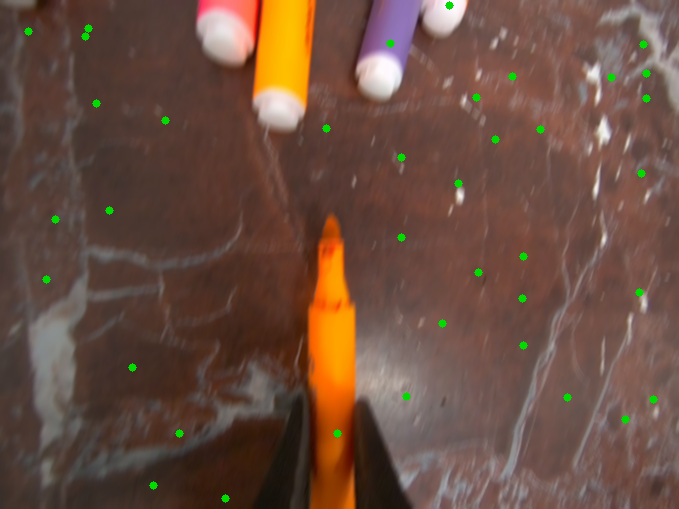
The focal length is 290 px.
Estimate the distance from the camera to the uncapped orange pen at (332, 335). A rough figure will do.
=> 8 cm
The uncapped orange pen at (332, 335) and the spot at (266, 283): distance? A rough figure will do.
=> 3 cm
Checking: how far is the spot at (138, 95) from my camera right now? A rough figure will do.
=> 8 cm
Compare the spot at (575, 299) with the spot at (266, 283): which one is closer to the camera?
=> the spot at (266, 283)
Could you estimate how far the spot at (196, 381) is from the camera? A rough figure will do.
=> 9 cm
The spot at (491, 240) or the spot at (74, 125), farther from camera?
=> the spot at (491, 240)
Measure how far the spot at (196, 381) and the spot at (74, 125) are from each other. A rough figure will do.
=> 8 cm
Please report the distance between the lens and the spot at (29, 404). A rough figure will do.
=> 8 cm
